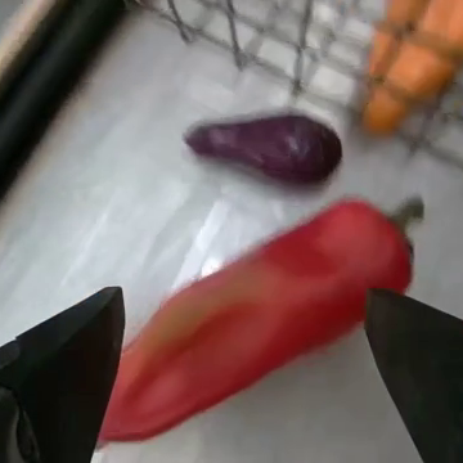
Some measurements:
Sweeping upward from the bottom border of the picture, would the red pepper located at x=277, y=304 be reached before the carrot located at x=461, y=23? yes
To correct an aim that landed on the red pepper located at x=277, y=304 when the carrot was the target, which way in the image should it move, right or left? right
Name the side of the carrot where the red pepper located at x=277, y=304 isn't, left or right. right
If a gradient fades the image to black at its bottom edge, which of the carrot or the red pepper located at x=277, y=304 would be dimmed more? the red pepper
